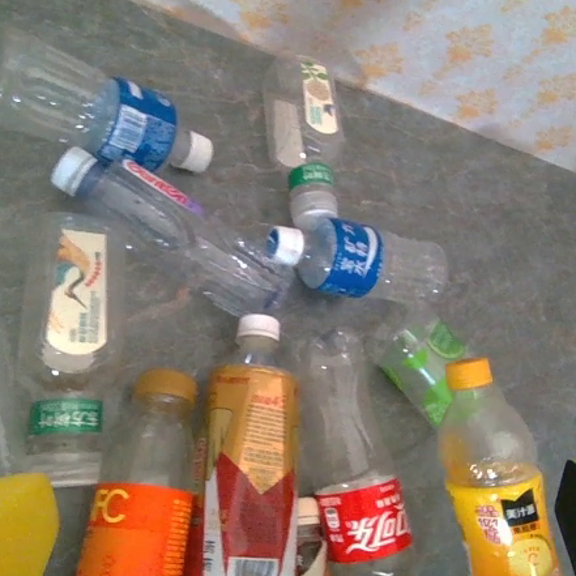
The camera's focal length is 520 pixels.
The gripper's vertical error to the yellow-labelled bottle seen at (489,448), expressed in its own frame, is 166 mm down.
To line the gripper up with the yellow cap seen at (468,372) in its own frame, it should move 117 mm right and 137 mm down.
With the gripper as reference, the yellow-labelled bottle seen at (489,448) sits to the right.
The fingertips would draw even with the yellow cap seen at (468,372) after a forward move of 239 mm.
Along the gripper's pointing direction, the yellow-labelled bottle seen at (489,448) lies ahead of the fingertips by 193 mm.
